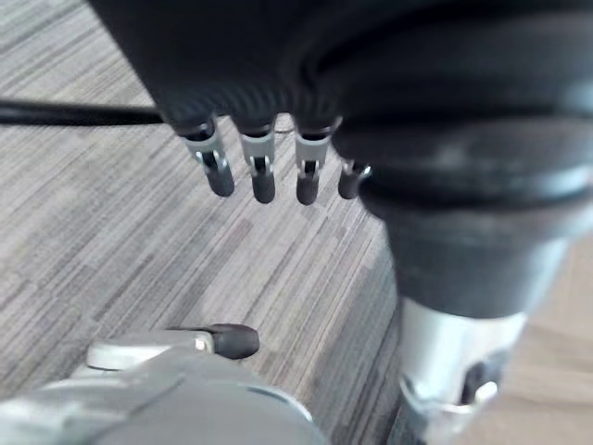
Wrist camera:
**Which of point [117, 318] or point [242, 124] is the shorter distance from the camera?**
Point [242, 124], by the look of it.

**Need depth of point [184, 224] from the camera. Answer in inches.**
Depth: 22.4 inches.

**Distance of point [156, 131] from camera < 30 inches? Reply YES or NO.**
YES.

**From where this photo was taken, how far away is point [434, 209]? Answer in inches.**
Close to 2.3 inches.

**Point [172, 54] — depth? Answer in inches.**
Around 2.5 inches.

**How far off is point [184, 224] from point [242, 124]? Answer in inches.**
Approximately 19.7 inches.

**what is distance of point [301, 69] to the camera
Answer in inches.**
That's 2.4 inches.

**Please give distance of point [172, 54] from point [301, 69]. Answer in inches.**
I'd say 1.2 inches.

